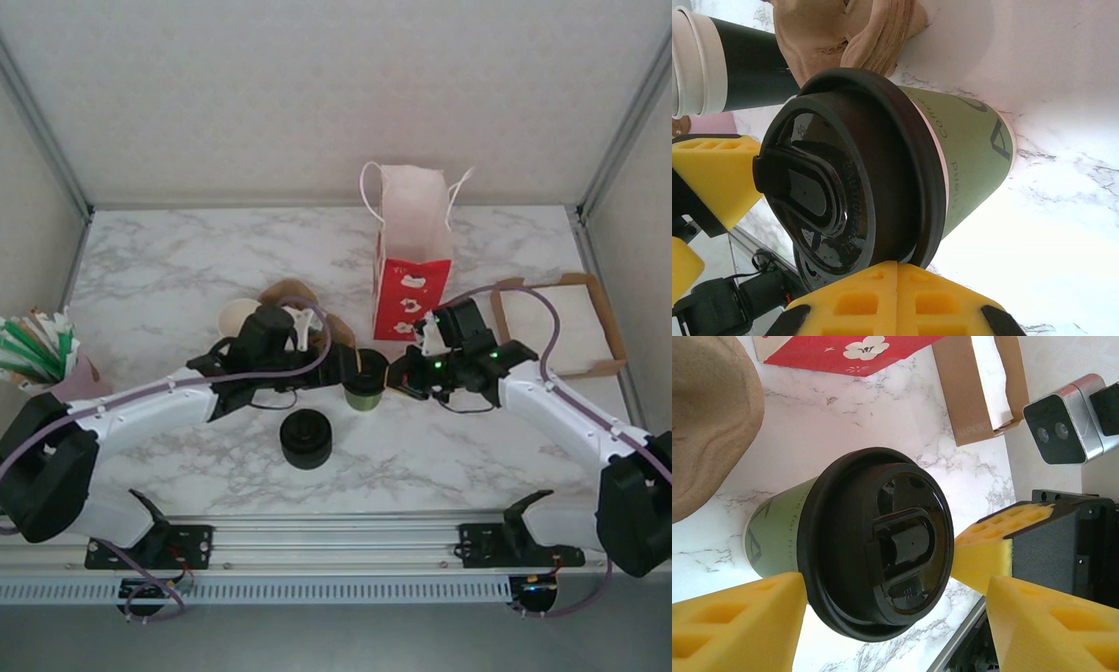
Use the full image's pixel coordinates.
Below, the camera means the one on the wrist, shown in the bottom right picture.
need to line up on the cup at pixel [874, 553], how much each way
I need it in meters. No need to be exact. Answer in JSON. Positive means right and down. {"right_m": -0.01, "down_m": -0.01}
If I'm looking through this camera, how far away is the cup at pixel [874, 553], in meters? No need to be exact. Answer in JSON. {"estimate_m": 0.10}
